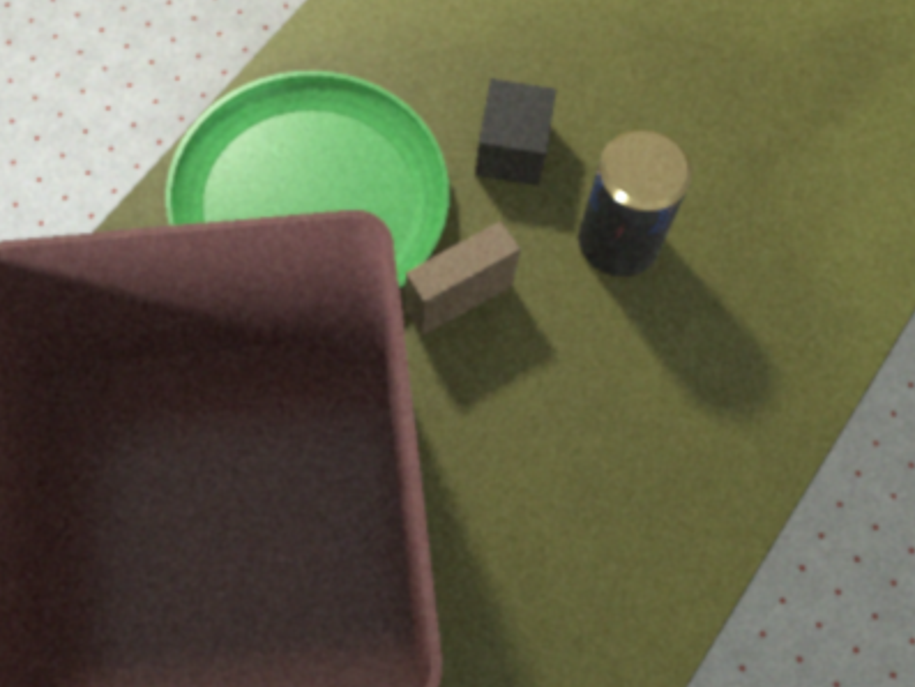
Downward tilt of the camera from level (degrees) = 68
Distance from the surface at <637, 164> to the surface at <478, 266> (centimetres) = 13.6
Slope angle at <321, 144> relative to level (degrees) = 0
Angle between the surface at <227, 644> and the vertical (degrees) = 90
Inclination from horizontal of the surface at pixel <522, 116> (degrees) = 0
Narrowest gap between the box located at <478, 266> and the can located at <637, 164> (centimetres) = 6.1
